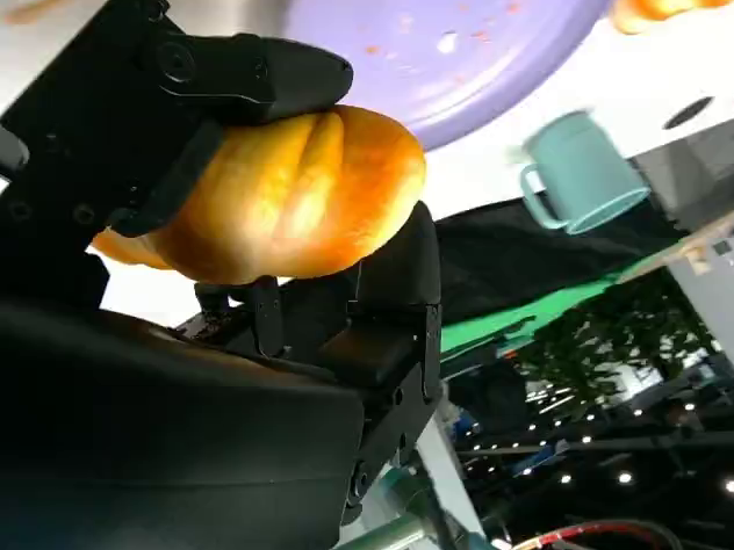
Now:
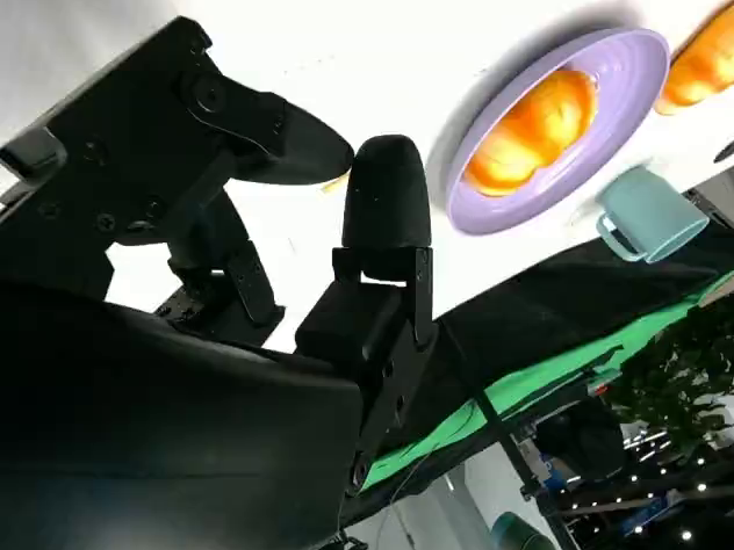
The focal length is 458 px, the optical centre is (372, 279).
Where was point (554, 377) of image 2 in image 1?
[464, 341]
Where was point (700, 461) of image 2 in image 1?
[590, 417]
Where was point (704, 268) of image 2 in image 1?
[629, 247]
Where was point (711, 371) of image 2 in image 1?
[615, 342]
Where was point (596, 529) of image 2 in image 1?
[491, 469]
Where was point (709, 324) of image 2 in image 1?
[622, 299]
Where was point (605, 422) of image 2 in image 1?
[513, 380]
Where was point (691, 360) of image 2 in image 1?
[600, 330]
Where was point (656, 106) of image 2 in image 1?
[612, 16]
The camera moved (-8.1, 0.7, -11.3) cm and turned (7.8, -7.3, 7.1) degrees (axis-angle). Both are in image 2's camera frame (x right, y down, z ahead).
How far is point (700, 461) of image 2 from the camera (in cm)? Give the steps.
In image 1: (590, 417)
Lens distortion: small
Without the rotation = (590, 417) rotated by (-7.8, 7.3, -7.1) degrees = (703, 466)
Parallax in y = 466 − 461 = 5 px, too small to triangulate
Estimated depth ≈ 436.1 cm
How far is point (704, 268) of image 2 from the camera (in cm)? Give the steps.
In image 1: (629, 247)
Lens distortion: small
Without the rotation = (629, 247) rotated by (-7.8, 7.3, -7.1) degrees = (708, 271)
Parallax in x = 708 − 704 = 4 px, too small to triangulate
Estimated depth ≈ 92.0 cm
